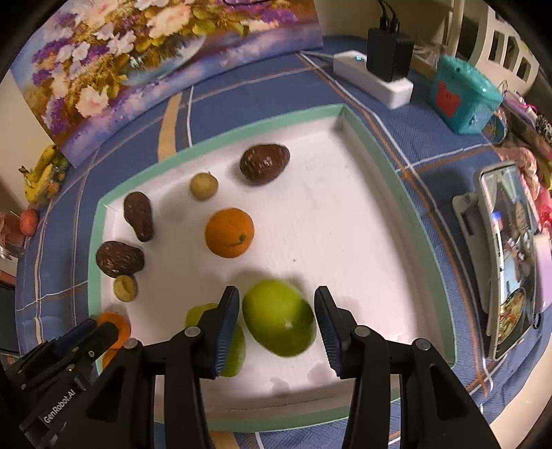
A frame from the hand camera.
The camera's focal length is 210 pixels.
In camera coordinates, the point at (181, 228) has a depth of 18 centimeters.
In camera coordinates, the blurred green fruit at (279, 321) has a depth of 10 centimeters.
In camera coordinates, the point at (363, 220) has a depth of 15 centimeters.
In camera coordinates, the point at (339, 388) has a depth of 11 centimeters.
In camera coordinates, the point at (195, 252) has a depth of 17 centimeters.
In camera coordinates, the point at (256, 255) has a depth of 16 centimeters.
